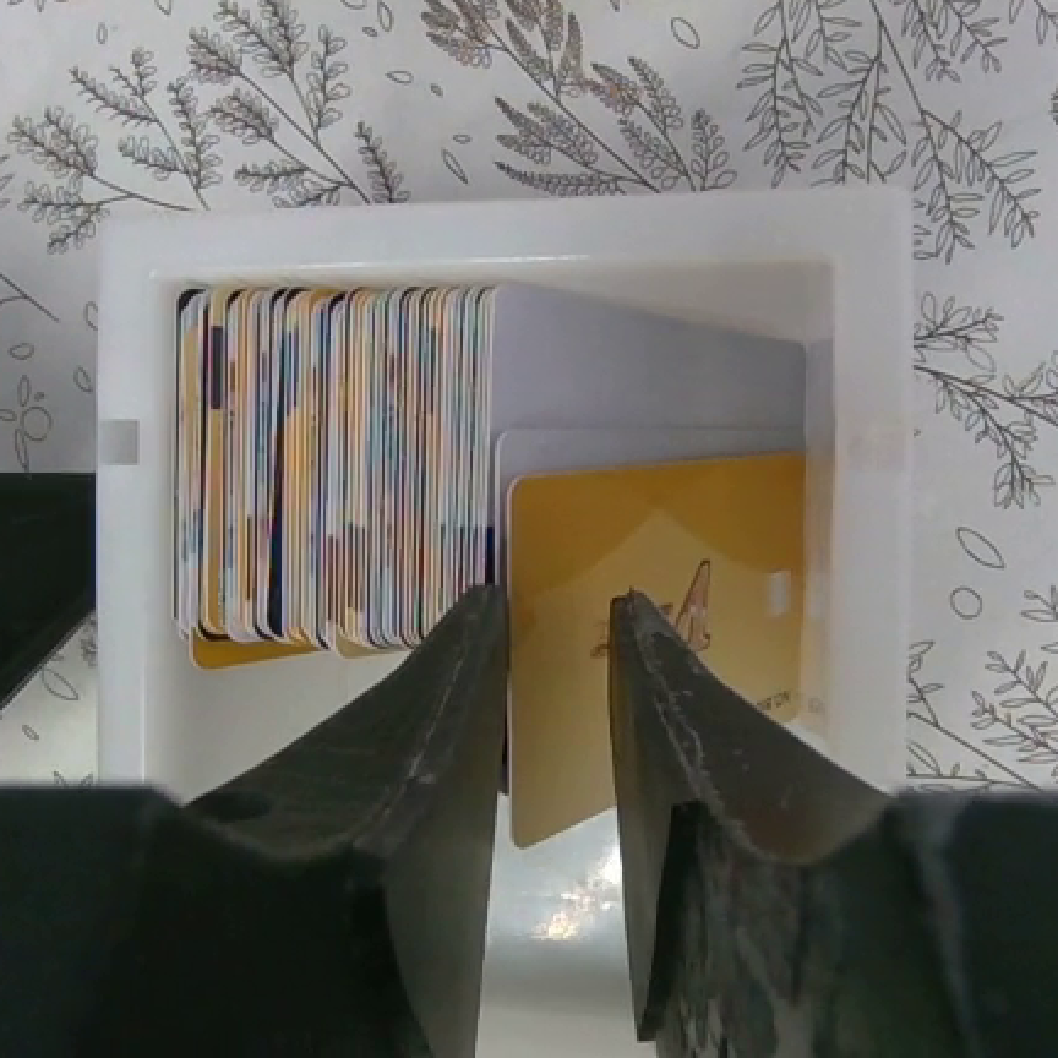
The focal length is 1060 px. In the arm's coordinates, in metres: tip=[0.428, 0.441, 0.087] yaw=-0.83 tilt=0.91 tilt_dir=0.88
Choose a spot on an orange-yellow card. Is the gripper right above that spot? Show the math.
Orange-yellow card: at (684, 530)
Where the gripper would land: (555, 612)
Offset right in the picture ≈ 0.018 m
Offset up in the picture ≈ 0.011 m
Picture right, in the arm's axes = (cos(yaw), sin(yaw)) = (cos(-0.83), sin(-0.83)) = (0.675, -0.738)
Picture up, in the arm's axes = (-sin(yaw), cos(yaw)) = (0.738, 0.675)
Move = offset right * picture right + offset up * picture up = 0.018 * (0.675, -0.738) + 0.011 * (0.738, 0.675) = (0.020, -0.006) m
New position = tip + move = (0.428, 0.441) + (0.020, -0.006) = (0.448, 0.435) m
Distance to move = sqrt(0.020^2 + (-0.006)^2) = 0.021 m
Lined up (within 0.02 m)? 0.021 >= 0.02, so no
